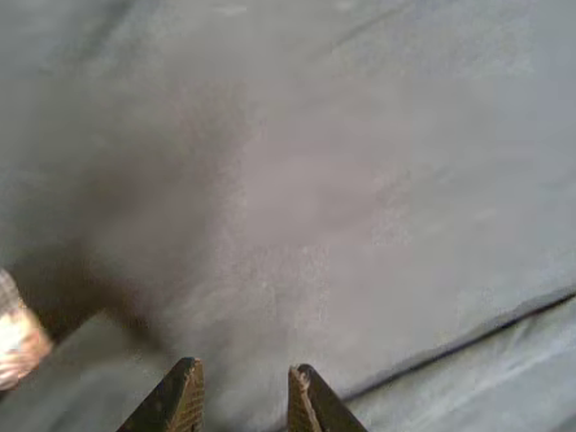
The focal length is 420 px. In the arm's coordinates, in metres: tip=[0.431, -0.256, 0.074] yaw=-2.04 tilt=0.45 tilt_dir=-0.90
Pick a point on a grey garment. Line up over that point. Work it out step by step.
Grey garment: pixel (326, 170)
Spot straight below the gripper: (207, 304)
Offset right in the picture ≈ 0.049 m
Offset up in the picture ≈ 0.055 m
Picture right, in the arm's axes = (cos(yaw), sin(yaw)) = (cos(-2.04), sin(-2.04)) = (-0.452, -0.892)
Picture up, in the arm's axes = (-sin(yaw), cos(yaw)) = (0.892, -0.452)
Move = offset right × picture right + offset up × picture up = 0.049 × (-0.452, -0.892) + 0.055 × (0.892, -0.452) = (0.027, -0.069) m
New position = tip + move = (0.431, -0.256) + (0.027, -0.069) = (0.458, -0.325) m
Length of the move = √(0.027² + (-0.069)²) = 0.074 m
Lined up before moving (within 0.02 m)? 0.074 ≥ 0.02, so no
